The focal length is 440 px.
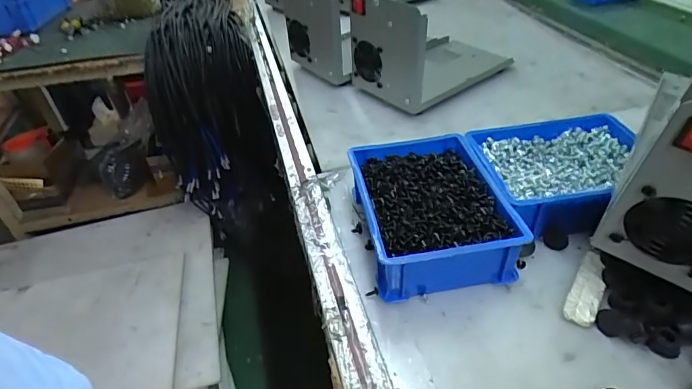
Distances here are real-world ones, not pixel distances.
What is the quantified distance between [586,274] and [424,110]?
369mm

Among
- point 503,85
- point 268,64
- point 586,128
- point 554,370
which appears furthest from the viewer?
point 268,64

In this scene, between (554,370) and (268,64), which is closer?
(554,370)

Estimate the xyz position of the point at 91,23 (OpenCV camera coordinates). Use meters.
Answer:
(-0.623, -0.421, 1.082)

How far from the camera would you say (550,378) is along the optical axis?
0.37 m

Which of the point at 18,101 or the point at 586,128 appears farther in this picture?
the point at 18,101

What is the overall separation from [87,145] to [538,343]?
1.49m

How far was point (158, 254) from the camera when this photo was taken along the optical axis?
109.5cm

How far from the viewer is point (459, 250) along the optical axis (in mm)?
399

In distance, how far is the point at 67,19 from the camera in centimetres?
107.4

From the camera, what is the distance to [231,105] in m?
1.02

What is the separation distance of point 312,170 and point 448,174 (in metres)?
0.20

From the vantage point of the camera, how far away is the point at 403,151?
0.54 meters

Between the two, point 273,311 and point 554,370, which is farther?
point 273,311

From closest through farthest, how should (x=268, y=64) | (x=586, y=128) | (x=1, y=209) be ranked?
(x=586, y=128), (x=268, y=64), (x=1, y=209)

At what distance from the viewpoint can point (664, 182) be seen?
1.069 ft

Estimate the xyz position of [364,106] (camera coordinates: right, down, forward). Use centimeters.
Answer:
(3.1, -14.8, 73.9)

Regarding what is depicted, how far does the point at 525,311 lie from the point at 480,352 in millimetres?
65

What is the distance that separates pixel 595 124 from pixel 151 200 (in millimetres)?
1142

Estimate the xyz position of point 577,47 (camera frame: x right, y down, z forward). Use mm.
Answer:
(456, -290, 865)

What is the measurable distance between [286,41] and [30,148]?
94.2 cm

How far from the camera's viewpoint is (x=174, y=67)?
3.129ft

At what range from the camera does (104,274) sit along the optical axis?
42.36 inches
